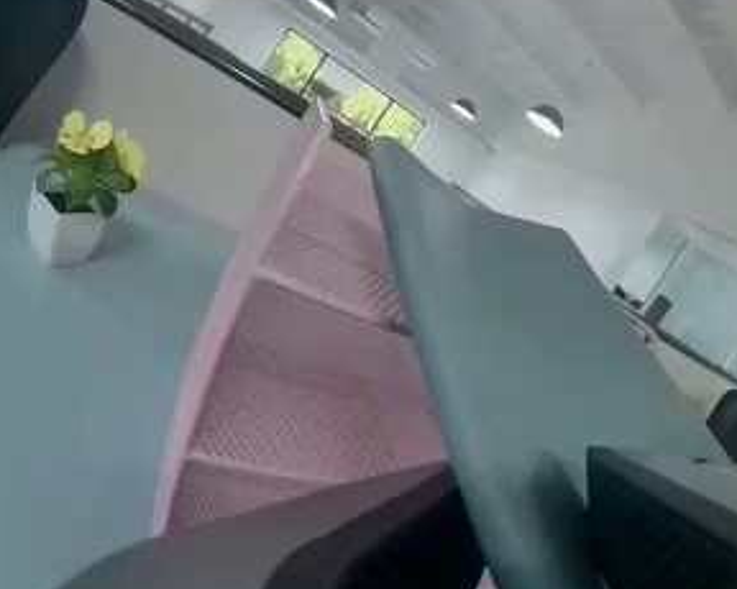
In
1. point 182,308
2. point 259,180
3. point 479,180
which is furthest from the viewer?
point 479,180

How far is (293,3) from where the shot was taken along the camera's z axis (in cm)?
594.3

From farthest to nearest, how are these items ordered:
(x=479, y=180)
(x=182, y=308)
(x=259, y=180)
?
(x=479, y=180)
(x=259, y=180)
(x=182, y=308)

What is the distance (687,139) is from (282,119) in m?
4.50

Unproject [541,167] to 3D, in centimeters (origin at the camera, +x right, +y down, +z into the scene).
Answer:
(244.2, -189.1, 508.6)

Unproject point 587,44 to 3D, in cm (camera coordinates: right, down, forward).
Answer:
(229.7, -293.6, 339.6)

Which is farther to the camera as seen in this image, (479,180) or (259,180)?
(479,180)

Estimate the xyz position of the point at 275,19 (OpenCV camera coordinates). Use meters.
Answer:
(-1.880, -4.424, 5.895)

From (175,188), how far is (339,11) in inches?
253.63

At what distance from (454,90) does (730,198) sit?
4.73m

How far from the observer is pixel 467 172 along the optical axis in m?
6.14

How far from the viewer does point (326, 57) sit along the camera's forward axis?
5.88m

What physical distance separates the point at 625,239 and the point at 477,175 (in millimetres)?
2966

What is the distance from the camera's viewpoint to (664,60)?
2.74 m

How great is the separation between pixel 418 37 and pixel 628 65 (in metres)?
3.51

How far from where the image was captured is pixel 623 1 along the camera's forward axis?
2.52 m

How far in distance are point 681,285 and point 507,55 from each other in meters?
4.28

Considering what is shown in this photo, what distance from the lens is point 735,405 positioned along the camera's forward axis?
39.58 inches

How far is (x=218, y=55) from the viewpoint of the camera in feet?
2.07

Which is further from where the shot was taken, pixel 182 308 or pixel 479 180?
pixel 479 180

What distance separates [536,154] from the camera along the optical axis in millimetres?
5198

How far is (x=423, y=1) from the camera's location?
4593 mm
